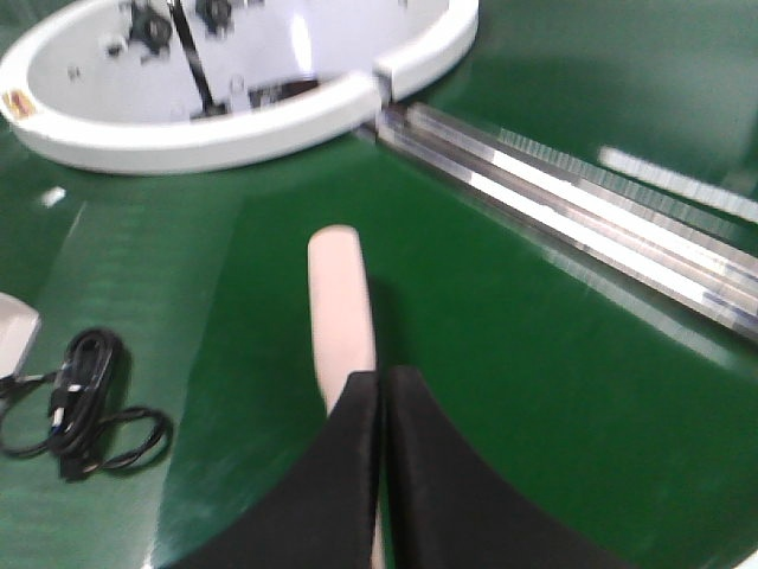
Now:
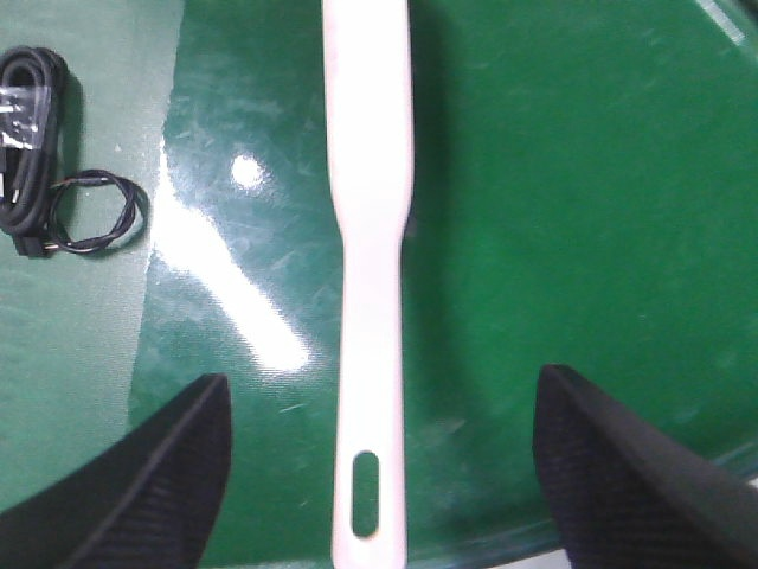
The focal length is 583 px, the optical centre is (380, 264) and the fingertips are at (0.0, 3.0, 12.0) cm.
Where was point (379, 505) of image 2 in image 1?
out of view
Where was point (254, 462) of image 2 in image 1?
out of view
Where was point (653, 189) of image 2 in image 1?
[563, 373]
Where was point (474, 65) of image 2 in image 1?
[418, 311]
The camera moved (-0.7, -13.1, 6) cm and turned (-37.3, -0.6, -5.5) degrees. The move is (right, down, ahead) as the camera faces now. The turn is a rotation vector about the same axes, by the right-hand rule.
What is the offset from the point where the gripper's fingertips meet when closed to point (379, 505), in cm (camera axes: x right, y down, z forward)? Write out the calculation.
Same point in image 1: out of view, so can't triangulate
Depth by eye ≈ 20.6 cm
Right of the camera = (x - centre x) · depth / focal length = (379 - 380) · 20.6 / 583 = 0.0 cm
Down from the camera = (y - centre y) · depth / focal length = (505 - 264) · 20.6 / 583 = 8.5 cm
From the fingertips = (right, down, depth) - fingertips = (0.0, 8.5, 20.6) - (0.0, 3.0, 12.0) = (0.0, 5.5, 8.6) cm
Between the fingers? no
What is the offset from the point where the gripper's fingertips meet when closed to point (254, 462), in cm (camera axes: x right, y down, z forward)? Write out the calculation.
Same point in image 1: out of view, so can't triangulate
Depth by eye ≈ 29.3 cm
Right of the camera = (x - centre x) · depth / focal length = (254 - 380) · 29.3 / 583 = -6.3 cm
Down from the camera = (y - centre y) · depth / focal length = (462 - 264) · 29.3 / 583 = 10.0 cm
From the fingertips = (right, down, depth) - fingertips = (-6.3, 10.0, 29.3) - (0.0, 3.0, 12.0) = (-6.3, 7.0, 17.3) cm
Between the fingers? no
